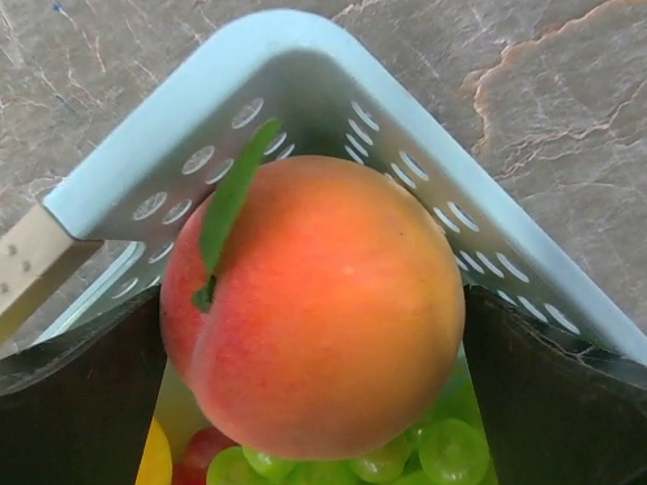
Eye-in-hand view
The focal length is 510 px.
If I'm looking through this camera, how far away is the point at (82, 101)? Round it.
18 cm

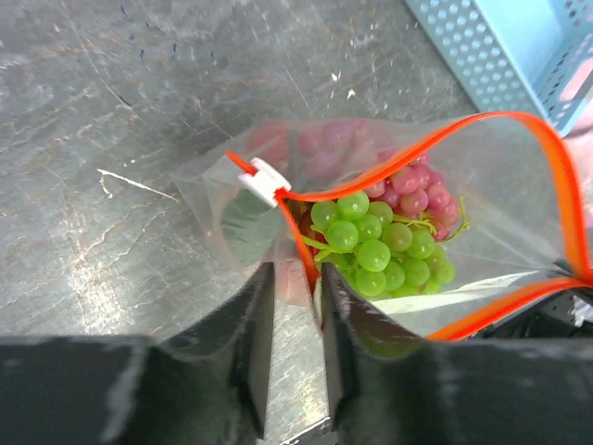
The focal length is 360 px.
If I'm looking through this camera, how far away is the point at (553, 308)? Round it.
56 cm

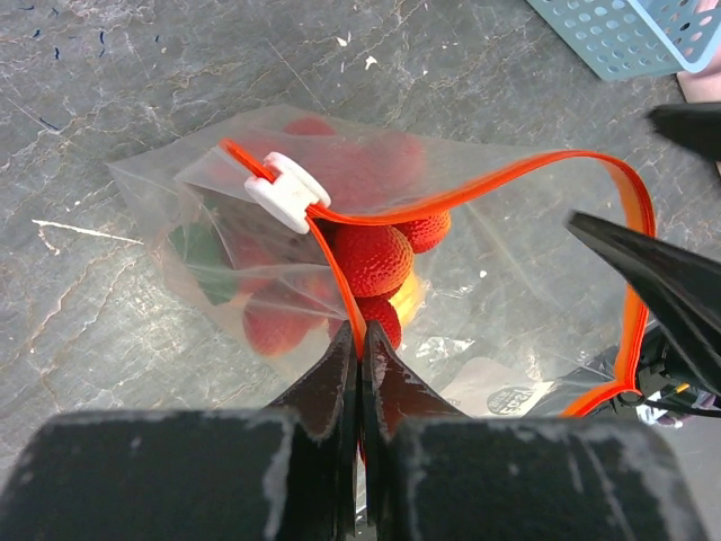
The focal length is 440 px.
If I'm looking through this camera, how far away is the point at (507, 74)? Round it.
37 cm

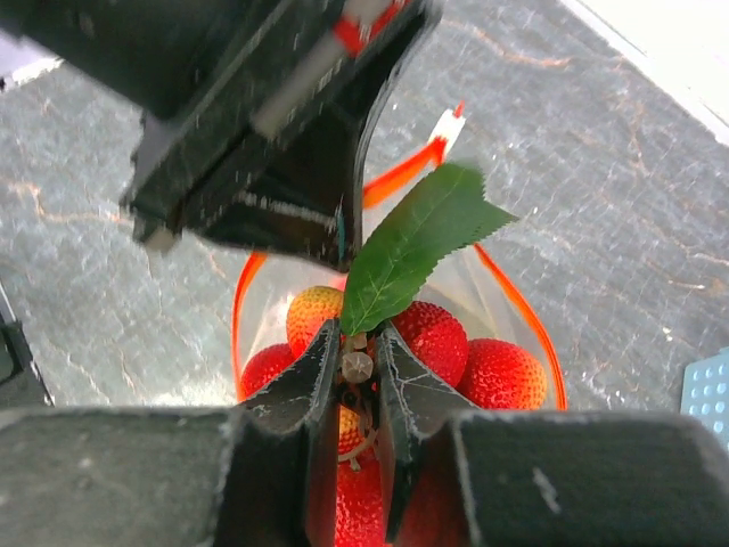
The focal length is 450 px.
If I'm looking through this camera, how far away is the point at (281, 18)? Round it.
9 cm

